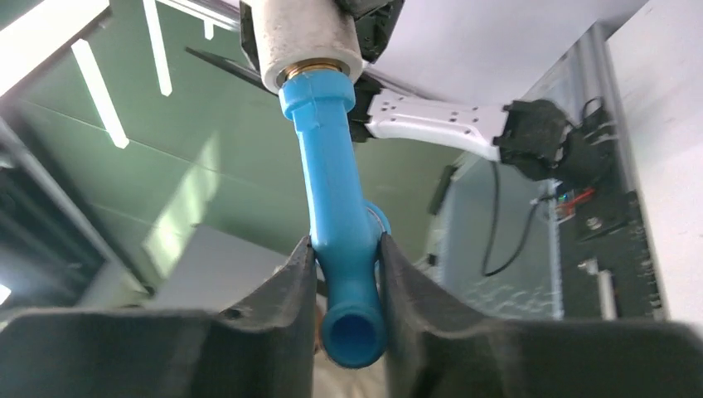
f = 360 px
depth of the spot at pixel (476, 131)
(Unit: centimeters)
About 46.1 centimeters from the camera.
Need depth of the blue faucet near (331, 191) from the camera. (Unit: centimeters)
12.3 centimeters from the camera.
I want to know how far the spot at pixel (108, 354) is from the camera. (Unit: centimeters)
About 3.2 centimeters.
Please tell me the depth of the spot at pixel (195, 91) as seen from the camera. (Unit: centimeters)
Roughly 107.7 centimeters.
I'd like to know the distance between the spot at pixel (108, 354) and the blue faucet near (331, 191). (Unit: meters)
Looks like 0.094 meters.
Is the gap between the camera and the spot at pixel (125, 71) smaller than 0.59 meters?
No.
